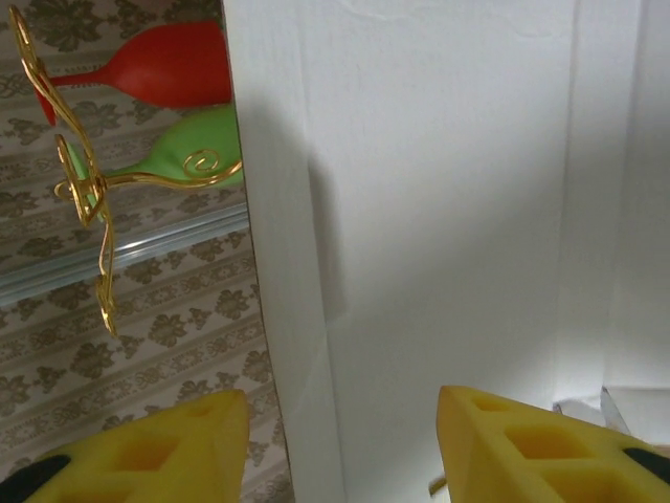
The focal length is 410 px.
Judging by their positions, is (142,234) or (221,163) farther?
(142,234)

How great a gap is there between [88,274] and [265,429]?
45.7cm

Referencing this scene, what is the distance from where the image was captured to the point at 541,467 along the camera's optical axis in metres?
0.060

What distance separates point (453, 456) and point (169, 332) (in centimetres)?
81.0

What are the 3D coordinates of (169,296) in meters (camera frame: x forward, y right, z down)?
(0.829, -0.344, 0.091)

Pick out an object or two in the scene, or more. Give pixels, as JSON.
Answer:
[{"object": "paper box", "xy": [450, 210]}]

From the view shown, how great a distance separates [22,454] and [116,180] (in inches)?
23.61

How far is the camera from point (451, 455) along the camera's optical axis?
0.085 metres

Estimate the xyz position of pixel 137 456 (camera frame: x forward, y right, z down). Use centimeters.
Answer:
(7.1, -3.5, 3.6)

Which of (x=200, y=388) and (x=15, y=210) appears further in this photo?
(x=200, y=388)

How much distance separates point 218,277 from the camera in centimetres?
87.6

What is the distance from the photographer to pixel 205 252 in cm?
88.9

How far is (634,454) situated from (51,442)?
0.858 m

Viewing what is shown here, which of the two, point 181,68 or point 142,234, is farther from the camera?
point 142,234

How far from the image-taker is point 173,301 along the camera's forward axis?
827 mm

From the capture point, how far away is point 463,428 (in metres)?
0.076

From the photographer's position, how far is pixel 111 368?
0.746m

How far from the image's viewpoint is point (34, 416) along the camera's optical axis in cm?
68.3
